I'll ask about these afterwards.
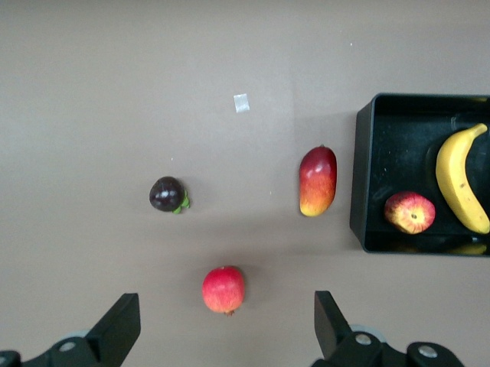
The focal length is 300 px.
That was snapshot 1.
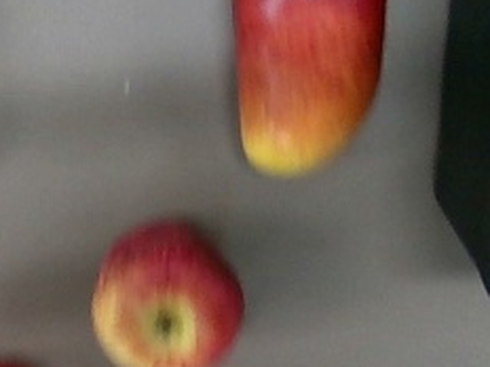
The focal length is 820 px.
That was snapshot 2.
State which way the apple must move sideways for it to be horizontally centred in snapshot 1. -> left
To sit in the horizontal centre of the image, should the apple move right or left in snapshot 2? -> right
